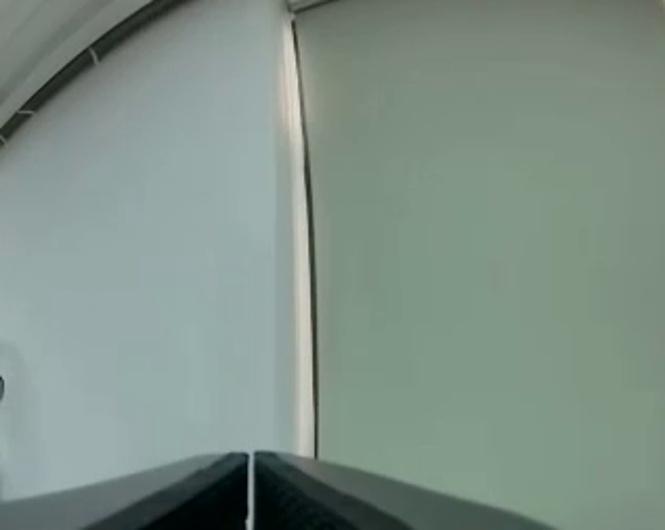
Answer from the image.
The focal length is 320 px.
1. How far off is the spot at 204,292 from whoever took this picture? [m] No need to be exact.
Roughly 0.58 m.
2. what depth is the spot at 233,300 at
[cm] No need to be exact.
55 cm.
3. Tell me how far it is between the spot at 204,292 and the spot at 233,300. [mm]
Looks like 72 mm.
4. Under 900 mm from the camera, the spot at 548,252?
Yes
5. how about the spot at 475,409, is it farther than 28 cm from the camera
Yes
